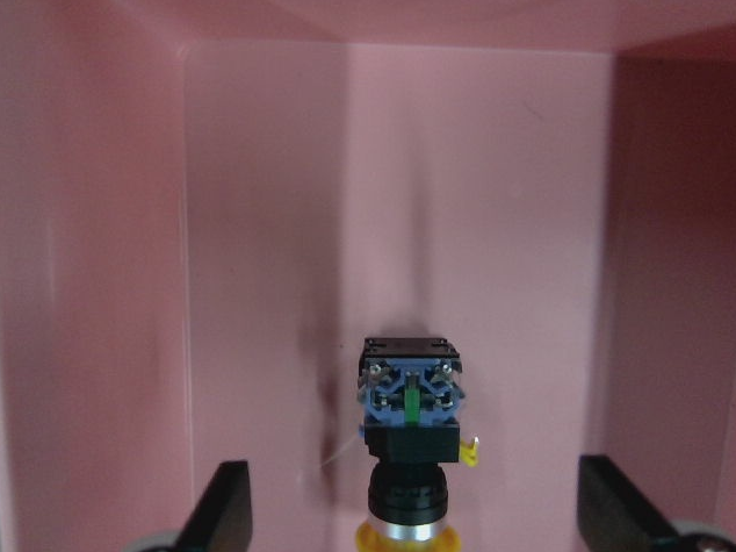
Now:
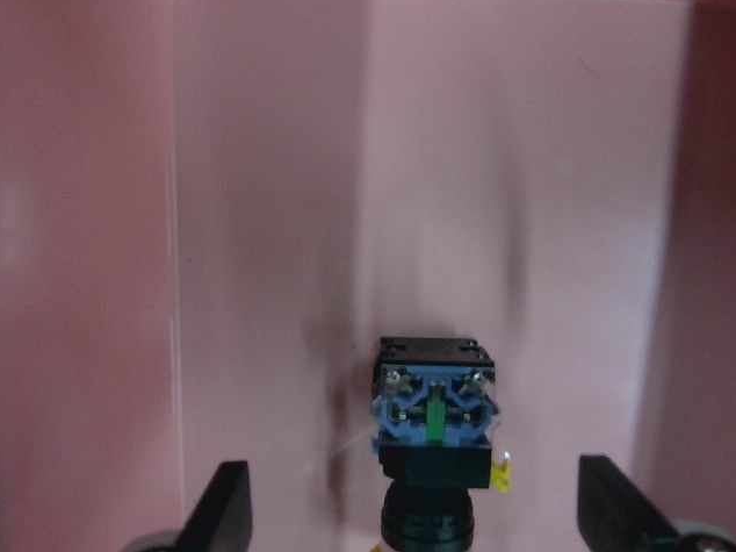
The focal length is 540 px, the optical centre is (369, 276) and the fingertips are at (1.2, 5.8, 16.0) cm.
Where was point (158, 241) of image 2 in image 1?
[172, 257]
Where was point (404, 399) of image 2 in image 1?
[385, 387]
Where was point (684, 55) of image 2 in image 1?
[610, 99]
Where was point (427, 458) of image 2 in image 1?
[406, 437]
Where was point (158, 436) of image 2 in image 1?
[172, 428]
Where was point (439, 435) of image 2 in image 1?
[415, 418]
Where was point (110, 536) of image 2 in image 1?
[125, 524]
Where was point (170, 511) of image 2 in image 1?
[180, 496]
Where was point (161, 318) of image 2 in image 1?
[175, 325]
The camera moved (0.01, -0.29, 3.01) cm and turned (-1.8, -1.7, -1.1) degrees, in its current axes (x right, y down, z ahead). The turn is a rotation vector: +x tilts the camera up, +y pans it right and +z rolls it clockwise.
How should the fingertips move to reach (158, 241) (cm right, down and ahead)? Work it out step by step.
Same point in image 1: (172, 257)
Lens distortion: small
Without the rotation = (172, 257) rotated by (1.8, 1.7, 1.1) degrees = (190, 237)
Disparity in x = 190 - 158 = 32 px
Pixels from centre = 190 - 369 = -179 px
Depth = (focal length * move right - pixels from centre * move ahead) / disparity = (540 * 0.01 - (-179) * 3.01) / 32 = (5.4 - (-538.79)) / 32 = 544.19 / 32 = 17.0 cm
Right of the camera = (x - centre x) * depth / focal length = (158 - 369) * 17.0 / 540 = -6.6 cm
Down from the camera = (y - centre y) * depth / focal length = (241 - 276) * 17.0 / 540 = -1.1 cm
Offset = (right, down, depth) - fingertips = (-6.6, -1.1, 17.0) - (1.2, 5.8, 16.0) = (-7.8, -6.9, 1.0) cm
If I closed now, would that point be between the fingertips? no
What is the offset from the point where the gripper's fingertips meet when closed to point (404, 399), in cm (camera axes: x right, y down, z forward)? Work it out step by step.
Same point in image 1: (385, 387)
Lens distortion: small
Without the rotation = (385, 387) rotated by (1.8, 1.7, 1.1) degrees = (399, 370)
Disparity in y = 370 - 399 = -29 px
Pixels from centre = 370 - 276 = 94 px
Depth = (focal length * move down - pixels from centre * move ahead) / disparity = (540 * (-0.29) - 94 * 3.01) / (-29) = (-156.6 - 282.94) / (-29) = -439.54 / (-29) = 15.2 cm
Right of the camera = (x - centre x) * depth / focal length = (404 - 369) * 15.2 / 540 = 1.0 cm
Down from the camera = (y - centre y) * depth / focal length = (399 - 276) * 15.2 / 540 = 3.5 cm
Offset = (right, down, depth) - fingertips = (1.0, 3.5, 15.2) - (1.2, 5.8, 16.0) = (-0.2, -2.3, -0.8) cm
If I closed now, would that point be between the fingertips? no
